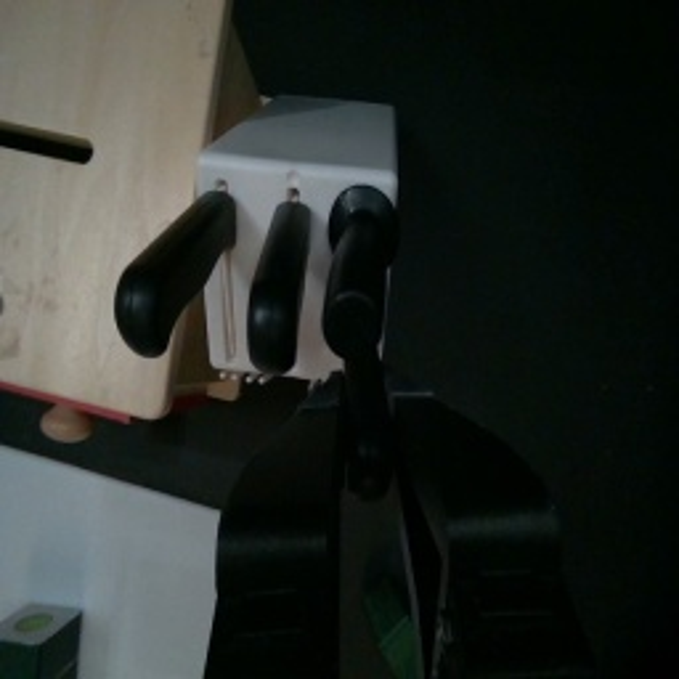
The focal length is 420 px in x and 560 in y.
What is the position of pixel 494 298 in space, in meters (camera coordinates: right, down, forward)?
(0.098, -0.019, 0.267)

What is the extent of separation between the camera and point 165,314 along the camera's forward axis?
10.1 cm

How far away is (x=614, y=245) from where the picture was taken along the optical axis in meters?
0.263

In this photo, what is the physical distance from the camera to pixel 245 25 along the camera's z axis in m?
0.285

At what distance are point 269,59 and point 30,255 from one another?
0.182m

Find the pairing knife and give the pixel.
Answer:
(359, 269)

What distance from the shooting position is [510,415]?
0.862 ft

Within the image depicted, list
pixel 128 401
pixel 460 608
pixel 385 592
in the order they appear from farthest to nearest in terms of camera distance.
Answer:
pixel 385 592
pixel 128 401
pixel 460 608

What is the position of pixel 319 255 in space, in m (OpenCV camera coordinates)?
(-0.008, -0.021, 0.142)

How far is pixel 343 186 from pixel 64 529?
26.4 cm

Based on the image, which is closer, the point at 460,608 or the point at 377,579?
the point at 460,608

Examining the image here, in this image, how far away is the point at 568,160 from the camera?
10.54 inches

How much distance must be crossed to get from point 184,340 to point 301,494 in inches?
4.47

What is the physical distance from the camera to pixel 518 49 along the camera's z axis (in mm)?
273

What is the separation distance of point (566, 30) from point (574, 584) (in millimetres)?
267

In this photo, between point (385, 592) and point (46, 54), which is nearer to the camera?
point (46, 54)

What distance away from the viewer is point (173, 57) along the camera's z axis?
0.544ft

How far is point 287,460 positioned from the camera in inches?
3.44

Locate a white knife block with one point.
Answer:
(301, 163)
